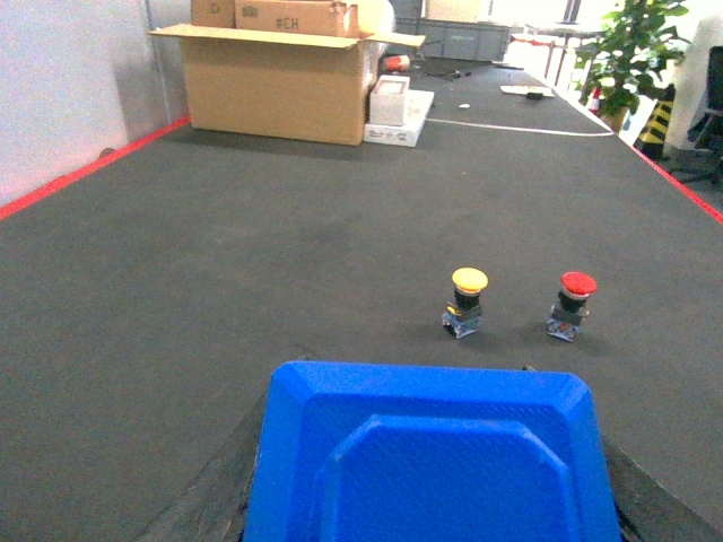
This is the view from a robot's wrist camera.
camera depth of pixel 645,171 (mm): 1151
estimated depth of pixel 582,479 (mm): 63
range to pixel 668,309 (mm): 632
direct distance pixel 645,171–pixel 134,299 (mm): 1186
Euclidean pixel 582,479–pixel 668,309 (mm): 685
